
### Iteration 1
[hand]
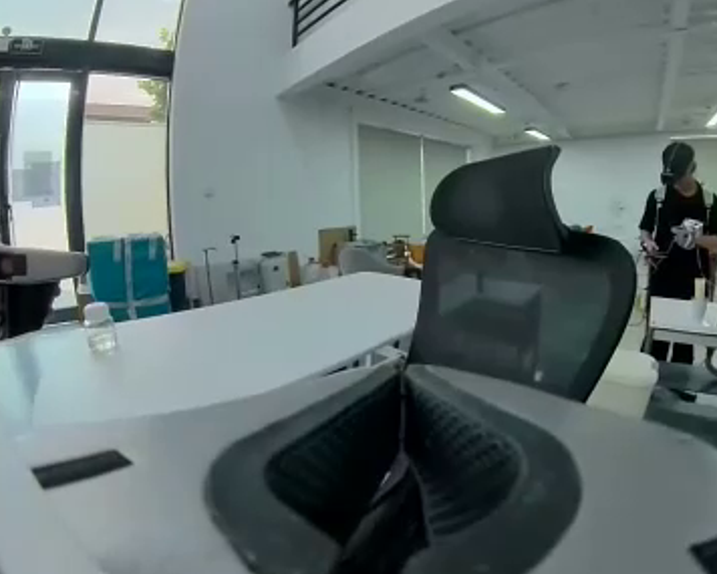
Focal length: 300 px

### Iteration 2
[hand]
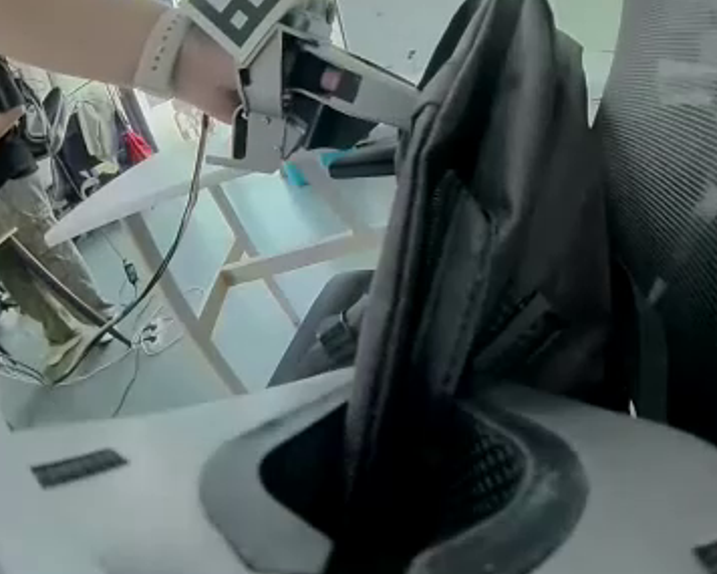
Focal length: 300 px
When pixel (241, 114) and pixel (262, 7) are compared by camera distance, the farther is pixel (241, 114).
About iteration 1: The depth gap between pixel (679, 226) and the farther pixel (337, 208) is 2.87 m.
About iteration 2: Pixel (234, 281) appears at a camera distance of 0.76 m.
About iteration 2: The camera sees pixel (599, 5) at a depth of 1.89 m.
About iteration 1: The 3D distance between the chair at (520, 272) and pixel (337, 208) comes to 3.71 m.
